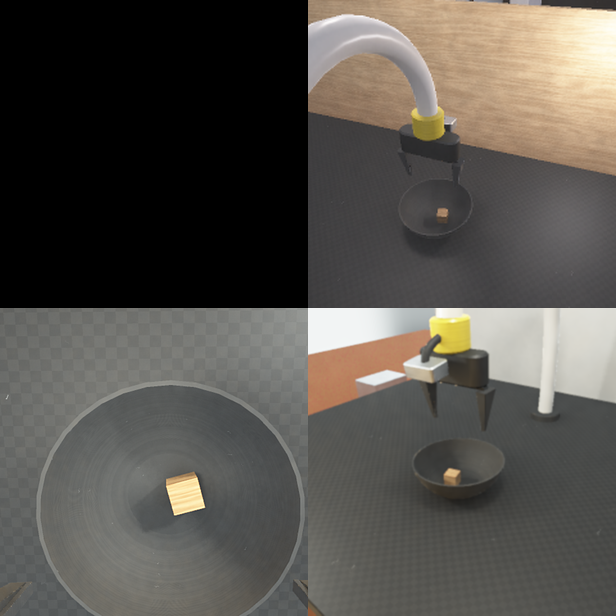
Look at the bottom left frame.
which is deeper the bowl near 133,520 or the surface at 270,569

the bowl near 133,520

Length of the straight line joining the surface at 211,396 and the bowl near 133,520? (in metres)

0.136 metres

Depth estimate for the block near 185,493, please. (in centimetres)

22.8 centimetres

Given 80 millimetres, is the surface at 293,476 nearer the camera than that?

no

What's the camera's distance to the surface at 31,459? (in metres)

0.261 metres

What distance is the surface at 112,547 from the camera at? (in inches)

9.8 inches

